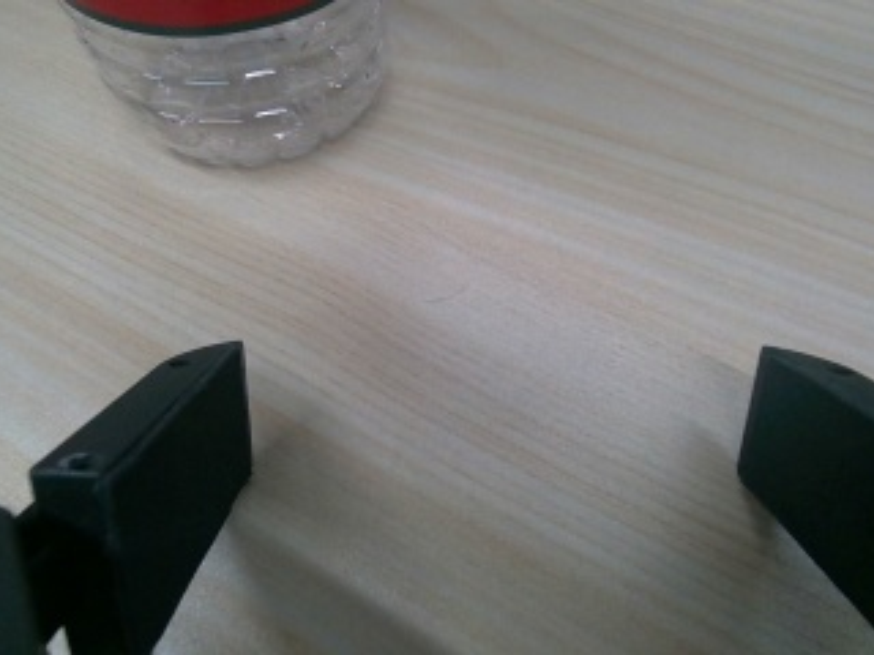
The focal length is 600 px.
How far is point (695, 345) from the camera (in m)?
0.11
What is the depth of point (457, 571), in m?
0.09
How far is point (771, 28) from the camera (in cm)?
15.7
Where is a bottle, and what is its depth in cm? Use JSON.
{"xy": [249, 75], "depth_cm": 10.9}
